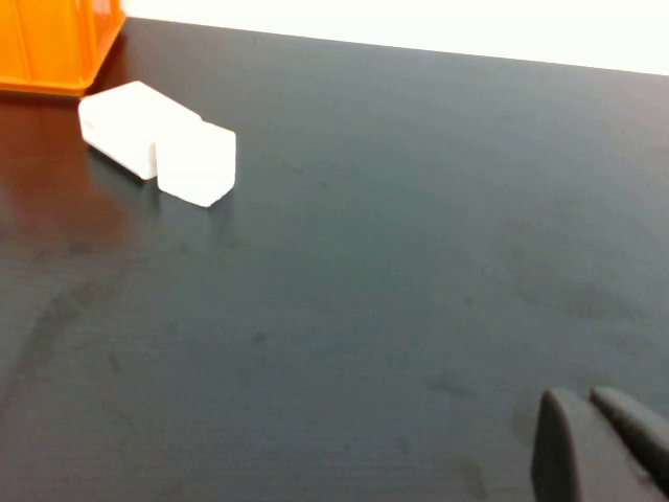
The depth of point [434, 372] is 28.4 centimetres.
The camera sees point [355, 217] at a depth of 36.3 centimetres.
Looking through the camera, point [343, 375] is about 27.5 centimetres away.
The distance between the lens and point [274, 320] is 29.4 centimetres.
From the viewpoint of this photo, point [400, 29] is 55.8 centimetres away.
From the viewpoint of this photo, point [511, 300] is 32.6 centimetres away.
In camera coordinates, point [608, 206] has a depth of 40.5 centimetres.
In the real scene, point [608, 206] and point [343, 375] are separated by 23.0 centimetres, point to point.
